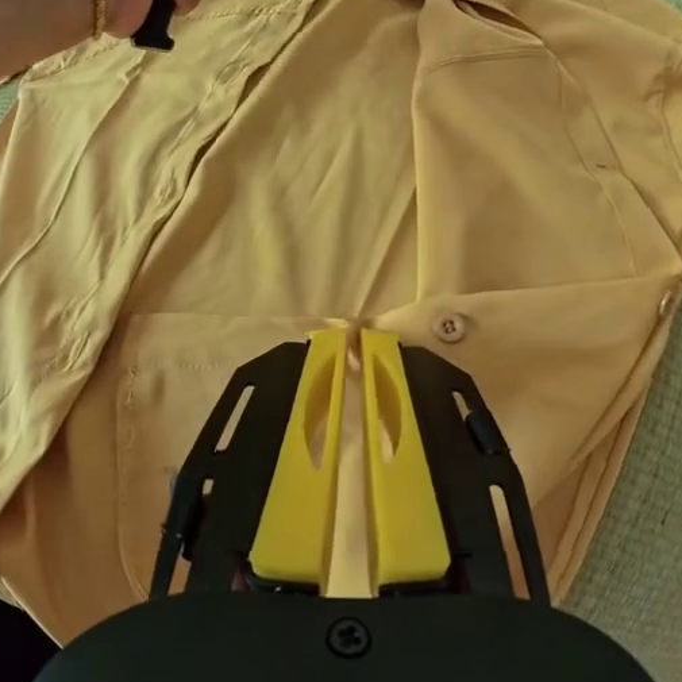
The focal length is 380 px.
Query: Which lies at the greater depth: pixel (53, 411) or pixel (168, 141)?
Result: Pixel (168, 141).
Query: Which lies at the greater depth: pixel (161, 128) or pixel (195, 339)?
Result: Pixel (161, 128).
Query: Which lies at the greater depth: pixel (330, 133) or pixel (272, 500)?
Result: Pixel (330, 133).
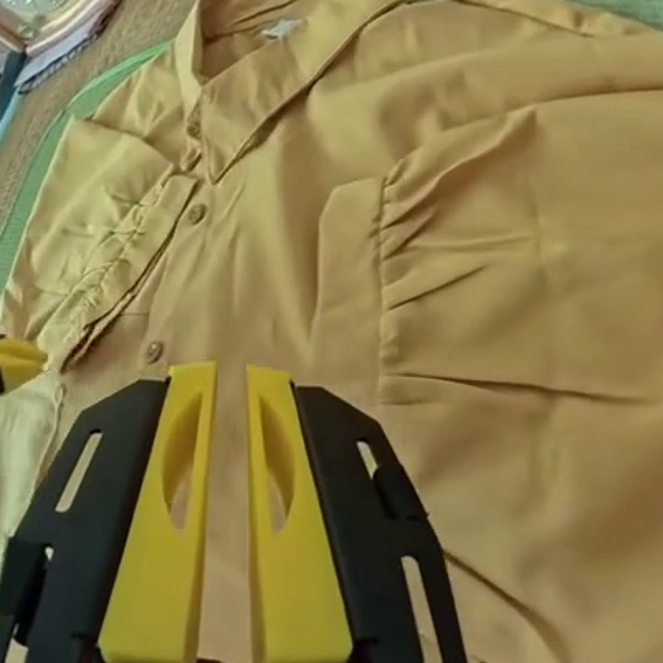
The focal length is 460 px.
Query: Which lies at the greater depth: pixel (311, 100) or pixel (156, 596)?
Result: Pixel (311, 100).
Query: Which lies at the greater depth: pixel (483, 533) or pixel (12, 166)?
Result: Pixel (12, 166).
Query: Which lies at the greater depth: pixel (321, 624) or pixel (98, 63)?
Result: Pixel (98, 63).
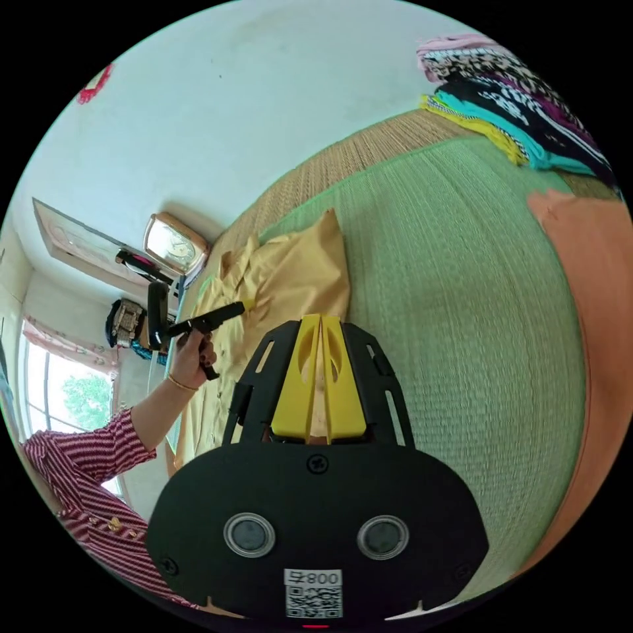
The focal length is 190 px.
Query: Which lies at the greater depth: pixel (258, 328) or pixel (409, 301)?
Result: Pixel (258, 328).
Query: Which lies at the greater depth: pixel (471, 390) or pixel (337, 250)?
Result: Pixel (337, 250).
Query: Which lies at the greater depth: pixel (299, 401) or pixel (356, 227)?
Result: Pixel (356, 227).
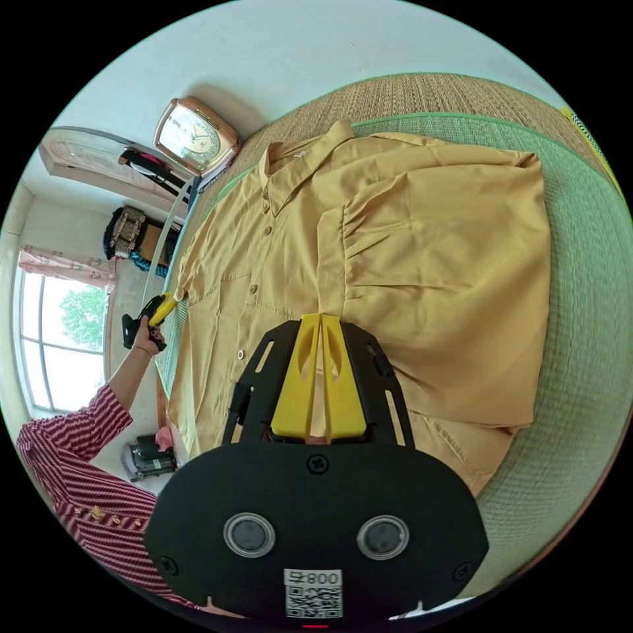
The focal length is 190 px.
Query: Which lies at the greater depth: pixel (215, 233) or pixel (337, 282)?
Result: Pixel (215, 233).
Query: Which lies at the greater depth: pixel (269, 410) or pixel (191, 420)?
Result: Pixel (191, 420).
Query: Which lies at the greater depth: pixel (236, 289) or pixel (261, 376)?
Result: Pixel (236, 289).
